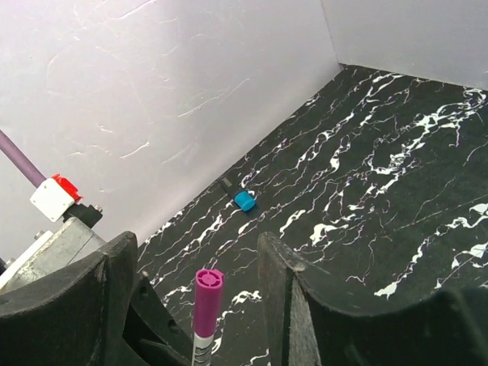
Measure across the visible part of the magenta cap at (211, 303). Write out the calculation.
Physical span: about 1.1 cm
Edge pixels: (195, 301), (220, 305)
Apparent span = sqrt((220 - 195)^2 + (305 - 301)^2) = 25 px
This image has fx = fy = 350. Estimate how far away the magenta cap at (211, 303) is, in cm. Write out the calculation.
Depth = focal length * physical span / apparent span = 350 * 1.1 / 25 = 15.4 cm
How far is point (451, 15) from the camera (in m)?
0.52
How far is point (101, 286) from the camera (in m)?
0.10
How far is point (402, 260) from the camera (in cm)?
43.5
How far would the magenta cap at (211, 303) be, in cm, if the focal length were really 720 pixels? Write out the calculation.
Depth = focal length * physical span / apparent span = 720 * 1.1 / 25 = 31.7 cm
